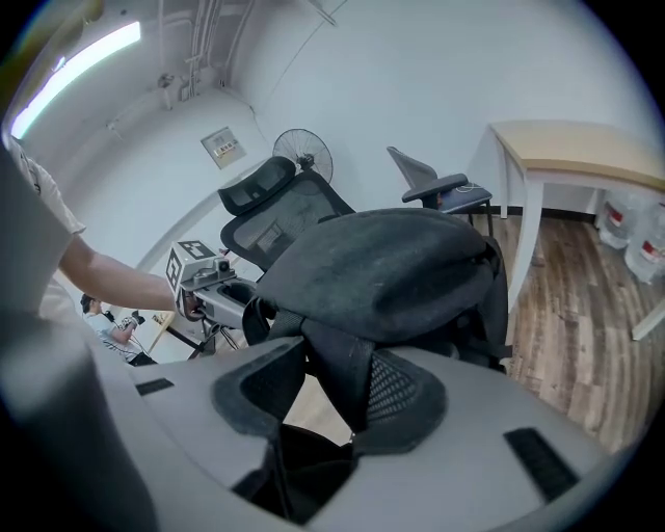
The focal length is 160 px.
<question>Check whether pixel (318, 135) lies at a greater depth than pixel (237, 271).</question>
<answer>No.</answer>
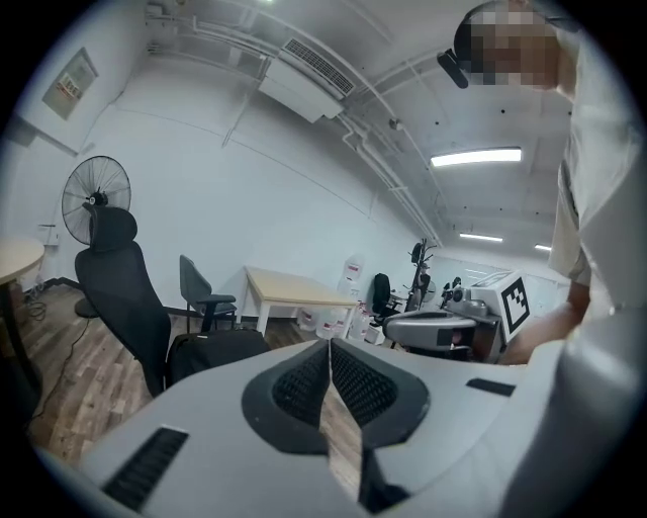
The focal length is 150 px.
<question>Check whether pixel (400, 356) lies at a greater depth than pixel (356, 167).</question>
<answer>No.</answer>
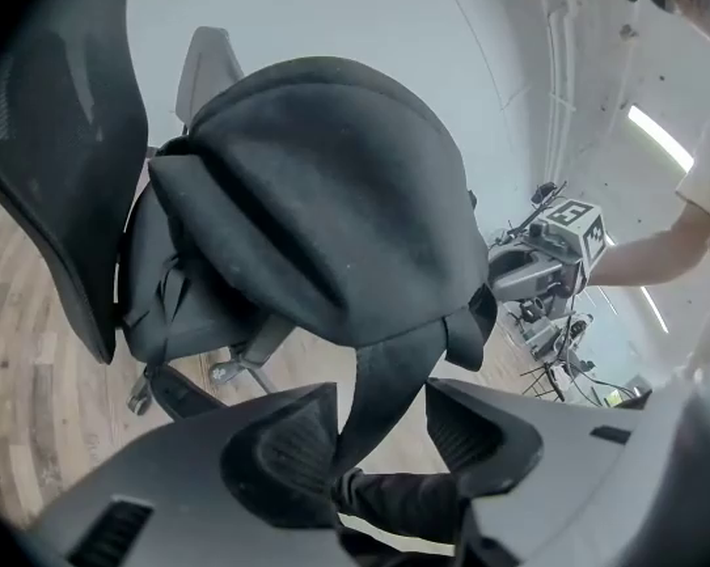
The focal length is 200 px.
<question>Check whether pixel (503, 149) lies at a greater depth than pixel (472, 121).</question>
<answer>Yes.</answer>
